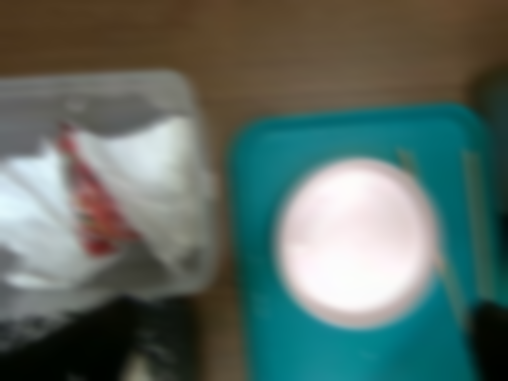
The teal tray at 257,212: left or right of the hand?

The teal tray at 257,212 is positioned to the gripper's left.

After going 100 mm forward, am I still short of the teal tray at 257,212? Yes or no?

yes

